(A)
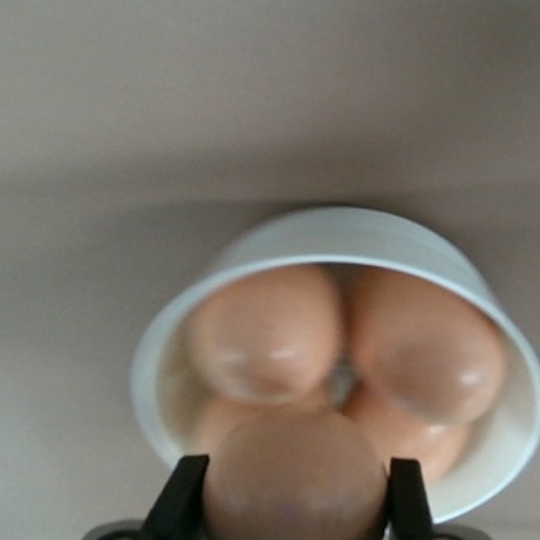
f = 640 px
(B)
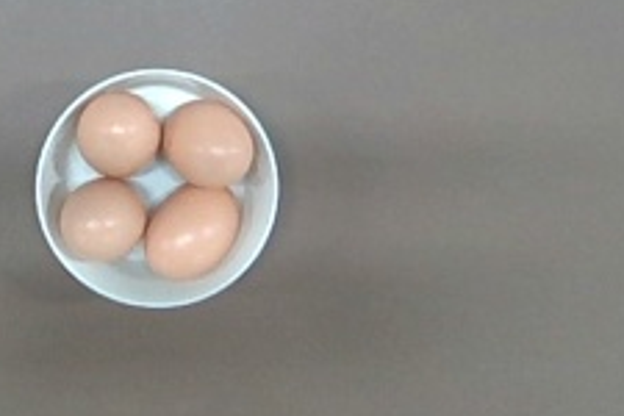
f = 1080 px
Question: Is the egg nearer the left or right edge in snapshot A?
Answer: right

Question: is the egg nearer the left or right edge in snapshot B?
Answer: left

